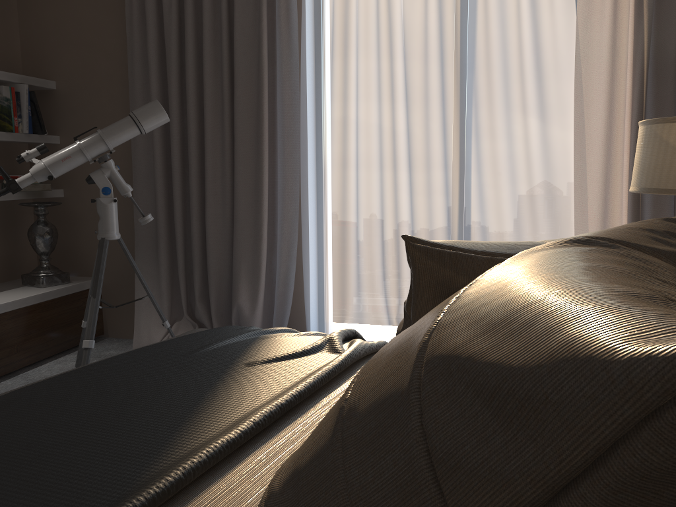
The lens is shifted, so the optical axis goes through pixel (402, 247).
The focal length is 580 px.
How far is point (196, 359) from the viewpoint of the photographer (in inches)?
54.3

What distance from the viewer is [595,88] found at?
2885 mm

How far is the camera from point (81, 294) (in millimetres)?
3494

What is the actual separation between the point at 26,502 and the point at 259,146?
253cm

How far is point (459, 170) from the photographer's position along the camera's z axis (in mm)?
3065

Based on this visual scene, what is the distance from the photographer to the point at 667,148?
1.71 meters

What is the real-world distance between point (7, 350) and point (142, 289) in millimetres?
715

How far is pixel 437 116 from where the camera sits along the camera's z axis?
3128 millimetres

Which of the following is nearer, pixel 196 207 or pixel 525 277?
pixel 525 277

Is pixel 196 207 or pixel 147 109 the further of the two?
pixel 196 207

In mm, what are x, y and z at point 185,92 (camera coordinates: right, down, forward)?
(-1233, -883, 3308)

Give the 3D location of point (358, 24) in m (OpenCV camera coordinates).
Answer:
(-0.23, -1.18, 3.07)

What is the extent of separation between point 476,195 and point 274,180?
1129mm

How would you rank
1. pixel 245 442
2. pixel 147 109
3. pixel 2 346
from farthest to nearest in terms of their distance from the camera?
pixel 2 346 > pixel 147 109 > pixel 245 442

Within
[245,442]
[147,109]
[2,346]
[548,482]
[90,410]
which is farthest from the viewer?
[2,346]

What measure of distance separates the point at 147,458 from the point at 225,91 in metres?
2.63

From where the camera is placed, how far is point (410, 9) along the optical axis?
9.81 ft

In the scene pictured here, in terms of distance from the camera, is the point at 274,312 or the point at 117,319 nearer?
the point at 274,312

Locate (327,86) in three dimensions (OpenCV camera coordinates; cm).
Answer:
(-40, -88, 318)

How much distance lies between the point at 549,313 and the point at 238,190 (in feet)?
9.85

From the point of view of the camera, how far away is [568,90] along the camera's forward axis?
295 centimetres

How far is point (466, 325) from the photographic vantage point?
0.44 meters

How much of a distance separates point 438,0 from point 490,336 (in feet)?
9.75
